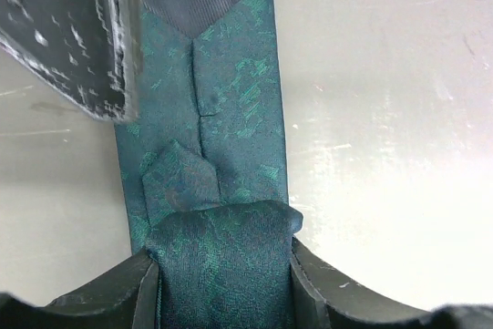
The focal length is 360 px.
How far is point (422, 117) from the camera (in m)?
0.157
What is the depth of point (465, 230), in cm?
15.2
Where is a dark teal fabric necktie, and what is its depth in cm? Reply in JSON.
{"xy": [202, 151], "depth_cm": 15.5}
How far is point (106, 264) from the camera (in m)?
0.154
